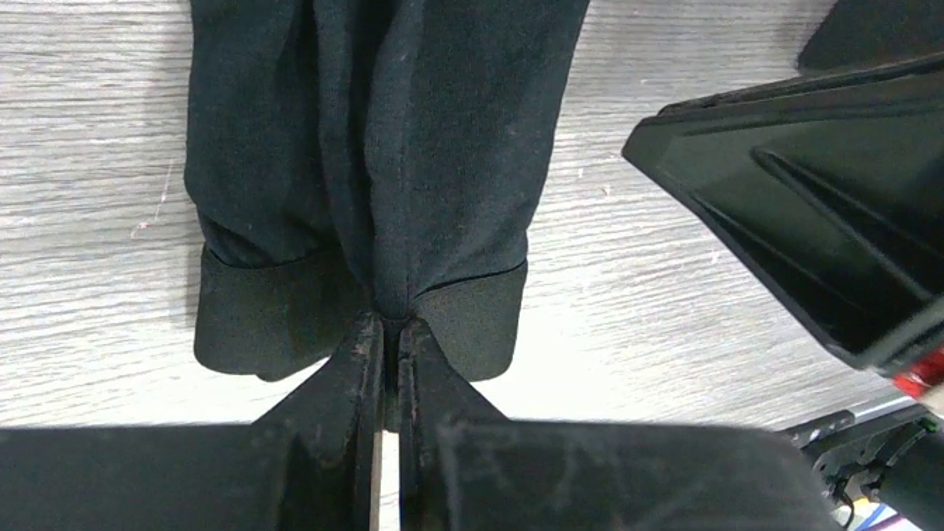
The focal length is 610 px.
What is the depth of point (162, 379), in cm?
18.2
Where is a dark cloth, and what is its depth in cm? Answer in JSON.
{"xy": [387, 20], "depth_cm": 13.8}
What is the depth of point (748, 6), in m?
0.21
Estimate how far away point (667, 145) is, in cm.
16.2
